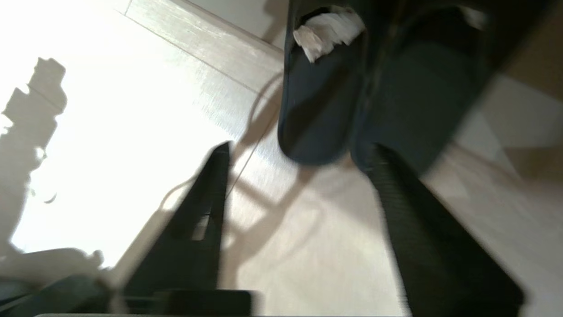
Prompt: Estimate the distance from the camera to the surface at (355, 123).
Response: About 0.286 m

Prompt: How far off is the surface at (110, 139) from whoever took this picture?
Response: About 0.479 m

Prompt: Given the surface at (31, 268) and the surface at (377, 275), return the one closer to the camera.
Response: The surface at (377, 275)

Prompt: For this image, determine the depth of the surface at (396, 41).
Response: About 0.279 m

Prompt: What distance is the surface at (53, 235) from the camera at?
Response: About 0.515 m

Prompt: Estimate the distance from the camera to the surface at (63, 199).
Response: About 0.507 m

Prompt: Say how far the surface at (396, 41) is from the surface at (377, 275).
Response: About 0.274 m

